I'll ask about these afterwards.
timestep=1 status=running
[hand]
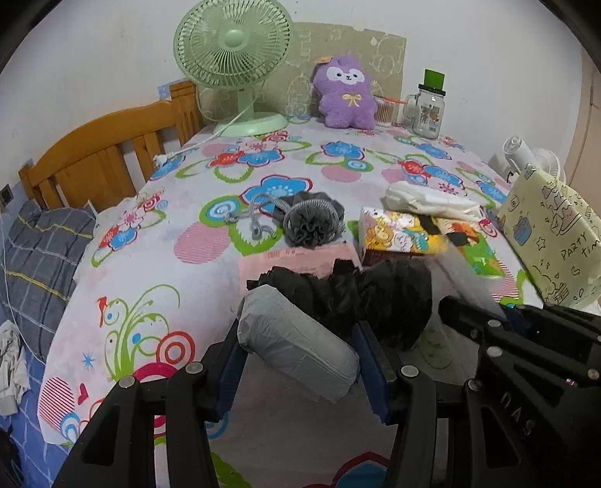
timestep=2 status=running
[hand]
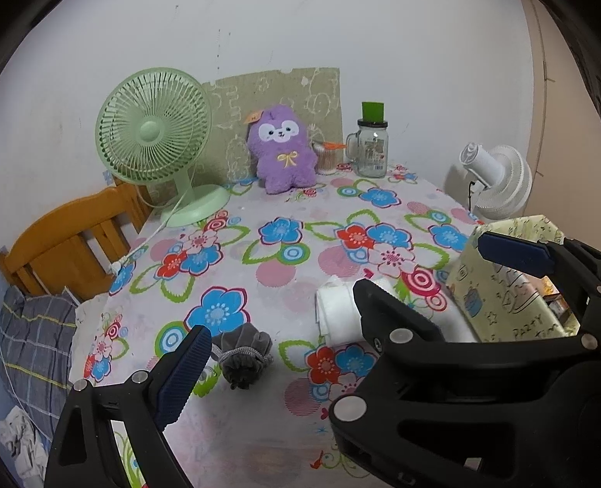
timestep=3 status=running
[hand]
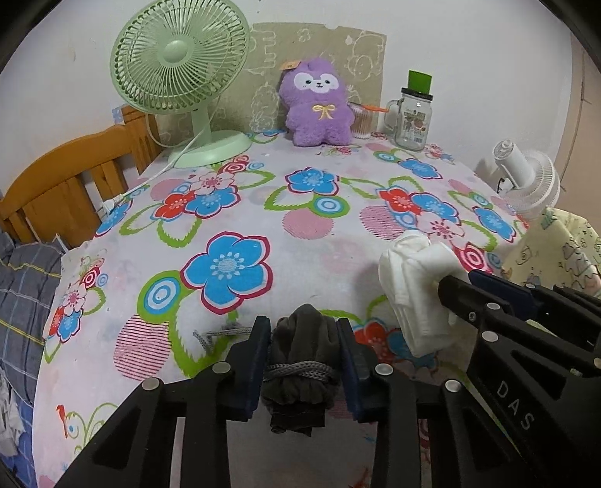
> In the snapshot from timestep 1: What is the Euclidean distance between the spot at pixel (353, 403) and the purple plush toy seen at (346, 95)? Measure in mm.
Best guess: 549 mm.
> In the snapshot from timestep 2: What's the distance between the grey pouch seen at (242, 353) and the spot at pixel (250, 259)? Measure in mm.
Around 174 mm.
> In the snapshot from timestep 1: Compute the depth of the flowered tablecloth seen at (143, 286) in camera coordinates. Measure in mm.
Around 168 mm.
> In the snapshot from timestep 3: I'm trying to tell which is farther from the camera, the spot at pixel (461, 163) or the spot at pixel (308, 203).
the spot at pixel (461, 163)
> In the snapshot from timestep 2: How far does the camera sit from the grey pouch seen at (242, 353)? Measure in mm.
It's about 185 mm away.
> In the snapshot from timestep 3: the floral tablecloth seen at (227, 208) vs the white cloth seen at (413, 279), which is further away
The floral tablecloth is further.
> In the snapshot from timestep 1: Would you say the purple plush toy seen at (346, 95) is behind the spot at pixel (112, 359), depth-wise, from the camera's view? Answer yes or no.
yes
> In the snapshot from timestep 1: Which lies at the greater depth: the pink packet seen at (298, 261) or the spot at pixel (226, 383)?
The pink packet seen at (298, 261) is further.
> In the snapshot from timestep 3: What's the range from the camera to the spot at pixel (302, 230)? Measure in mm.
About 242 mm from the camera.
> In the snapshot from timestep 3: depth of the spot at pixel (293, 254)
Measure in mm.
It's roughly 217 mm from the lens.
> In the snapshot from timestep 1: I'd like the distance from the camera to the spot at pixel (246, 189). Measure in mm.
Depth: 278 mm.
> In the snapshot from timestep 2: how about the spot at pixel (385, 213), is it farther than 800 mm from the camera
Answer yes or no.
no
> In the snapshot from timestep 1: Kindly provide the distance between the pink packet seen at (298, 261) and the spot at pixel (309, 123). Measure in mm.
Best guess: 457 mm.
